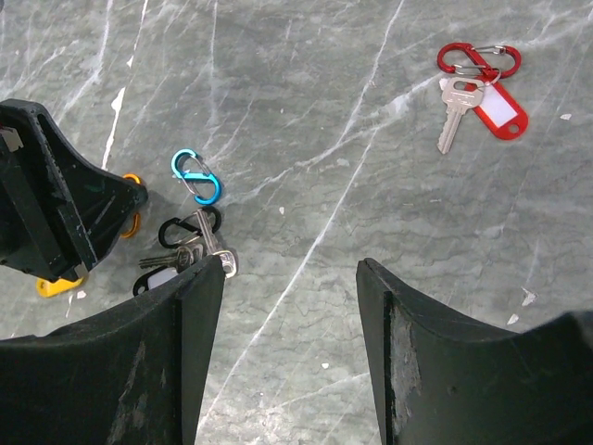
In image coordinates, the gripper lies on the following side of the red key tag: left.
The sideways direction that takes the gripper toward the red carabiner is right.
